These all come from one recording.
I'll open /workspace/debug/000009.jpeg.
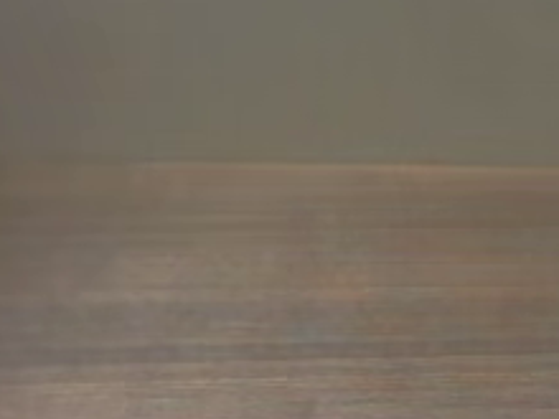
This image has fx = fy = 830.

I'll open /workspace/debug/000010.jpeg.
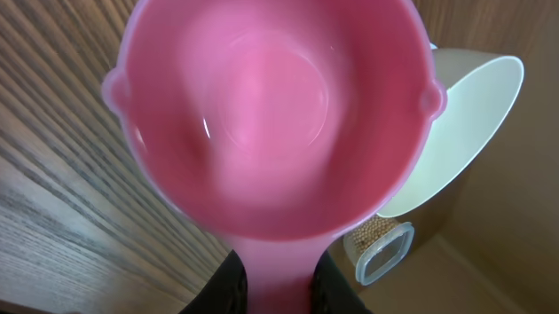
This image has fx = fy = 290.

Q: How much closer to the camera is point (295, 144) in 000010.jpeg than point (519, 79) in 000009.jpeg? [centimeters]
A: 47.2 cm.
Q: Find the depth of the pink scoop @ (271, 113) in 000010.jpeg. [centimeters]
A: Around 9.6 cm.
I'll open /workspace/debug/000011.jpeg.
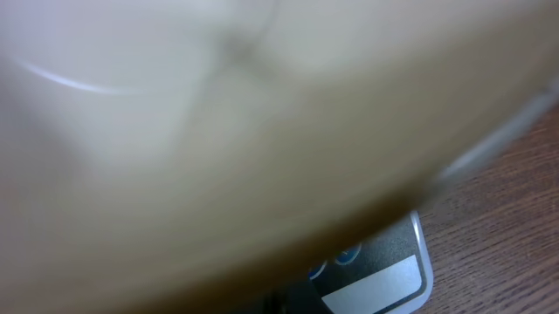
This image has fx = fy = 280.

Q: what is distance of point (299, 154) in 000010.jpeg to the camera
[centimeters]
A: Around 9.9 cm.
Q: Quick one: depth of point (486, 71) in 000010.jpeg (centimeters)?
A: Around 23.8 cm.
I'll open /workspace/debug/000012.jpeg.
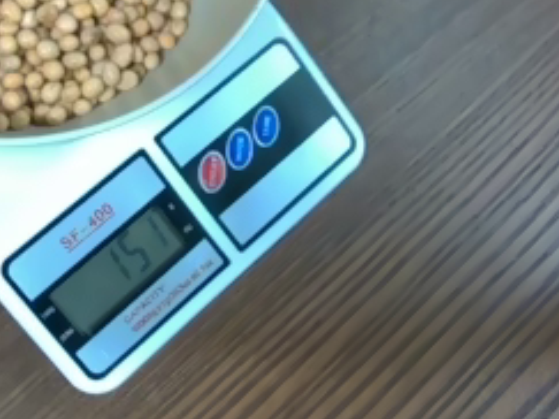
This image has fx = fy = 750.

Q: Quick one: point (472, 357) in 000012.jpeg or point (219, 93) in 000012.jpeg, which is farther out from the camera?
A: Point (472, 357) in 000012.jpeg.
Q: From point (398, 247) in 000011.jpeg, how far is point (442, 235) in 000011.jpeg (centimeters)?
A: Around 4.1 cm.
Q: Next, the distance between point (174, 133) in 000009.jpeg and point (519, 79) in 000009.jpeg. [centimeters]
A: Around 25.9 cm.
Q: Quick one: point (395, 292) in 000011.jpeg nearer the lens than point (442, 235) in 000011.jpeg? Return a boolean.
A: True
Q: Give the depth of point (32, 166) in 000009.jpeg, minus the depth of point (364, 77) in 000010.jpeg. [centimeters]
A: 56.9 cm.
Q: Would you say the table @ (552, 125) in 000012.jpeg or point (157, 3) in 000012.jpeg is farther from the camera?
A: The table @ (552, 125) in 000012.jpeg.
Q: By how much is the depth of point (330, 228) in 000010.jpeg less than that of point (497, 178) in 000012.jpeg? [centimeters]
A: 27.7 cm.
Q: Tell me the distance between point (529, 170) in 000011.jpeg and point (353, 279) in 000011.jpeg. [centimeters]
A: Around 12.6 cm.
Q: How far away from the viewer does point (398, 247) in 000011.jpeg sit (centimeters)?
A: Around 11.1 cm.
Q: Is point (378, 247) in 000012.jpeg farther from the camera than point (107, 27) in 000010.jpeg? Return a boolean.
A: True
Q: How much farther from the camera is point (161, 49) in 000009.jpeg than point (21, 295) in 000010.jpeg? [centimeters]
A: 38.5 cm.
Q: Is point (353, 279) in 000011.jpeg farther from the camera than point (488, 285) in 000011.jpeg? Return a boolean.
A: False
